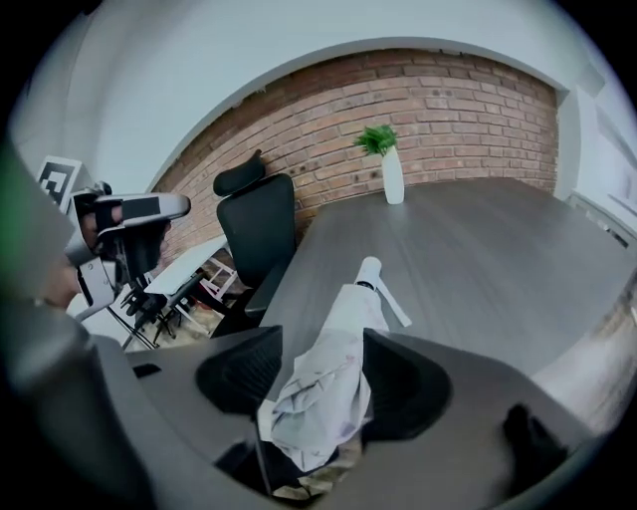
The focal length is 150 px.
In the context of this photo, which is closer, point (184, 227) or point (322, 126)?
point (322, 126)

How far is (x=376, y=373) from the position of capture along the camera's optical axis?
70 mm

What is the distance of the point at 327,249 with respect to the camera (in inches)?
15.87

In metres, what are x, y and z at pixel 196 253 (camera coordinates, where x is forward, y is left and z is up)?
(0.957, 0.945, 0.011)

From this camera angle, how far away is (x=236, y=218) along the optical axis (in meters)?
0.76

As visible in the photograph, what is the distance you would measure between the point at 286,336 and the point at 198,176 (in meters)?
1.20

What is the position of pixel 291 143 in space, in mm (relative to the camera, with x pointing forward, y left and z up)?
(648, 149, 556)

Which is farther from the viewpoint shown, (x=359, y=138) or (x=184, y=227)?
(x=184, y=227)

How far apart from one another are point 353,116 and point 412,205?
49.2 centimetres

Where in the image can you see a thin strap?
(392, 304)

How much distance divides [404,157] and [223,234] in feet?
4.27

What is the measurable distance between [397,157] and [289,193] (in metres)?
0.47

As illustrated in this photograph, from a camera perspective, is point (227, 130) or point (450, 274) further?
point (227, 130)

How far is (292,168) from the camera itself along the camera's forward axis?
722mm

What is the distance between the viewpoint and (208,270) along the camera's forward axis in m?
1.24

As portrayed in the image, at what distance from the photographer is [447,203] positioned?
1.351 feet

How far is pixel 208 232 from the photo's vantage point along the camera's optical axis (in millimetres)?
1082

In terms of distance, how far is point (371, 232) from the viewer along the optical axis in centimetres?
40.7

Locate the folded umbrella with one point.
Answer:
[332, 379]
